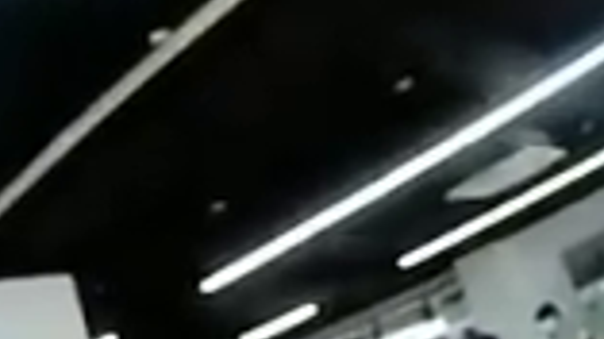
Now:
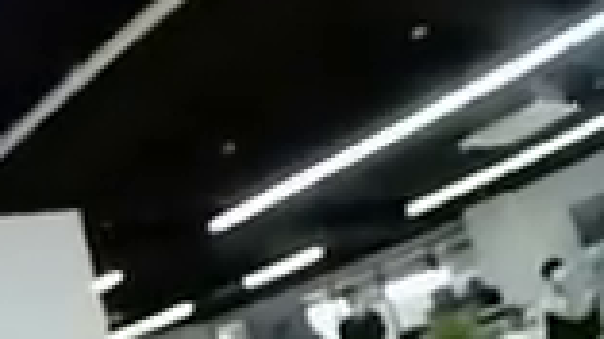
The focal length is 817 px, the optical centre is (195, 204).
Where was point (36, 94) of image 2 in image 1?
[25, 158]
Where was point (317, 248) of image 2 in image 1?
[311, 305]
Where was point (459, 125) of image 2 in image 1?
[447, 175]
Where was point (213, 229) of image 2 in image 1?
[206, 289]
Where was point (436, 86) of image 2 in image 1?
[423, 138]
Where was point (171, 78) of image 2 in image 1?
[158, 139]
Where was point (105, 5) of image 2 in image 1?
[90, 68]
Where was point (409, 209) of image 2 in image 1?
[402, 263]
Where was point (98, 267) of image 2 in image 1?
[92, 330]
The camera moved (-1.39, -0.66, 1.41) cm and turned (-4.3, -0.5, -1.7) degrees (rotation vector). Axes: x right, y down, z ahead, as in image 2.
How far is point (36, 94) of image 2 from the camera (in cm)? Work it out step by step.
Same point in image 1: (25, 158)
Lens distortion: small
Corrected for the turn = (25, 158) rotated by (4.3, 0.5, 1.7) degrees = (34, 91)
Shift in y = 91 - 94 = -3 px, too small to triangulate
Depth ≈ 405.3 cm
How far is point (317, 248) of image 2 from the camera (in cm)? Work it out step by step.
Same point in image 1: (311, 305)
Lens distortion: small
Corrected for the turn = (311, 305) rotated by (4.3, 0.5, 1.7) degrees = (315, 247)
Shift in x = 315 - 317 = -2 px, too small to triangulate
Depth ≈ 476.7 cm
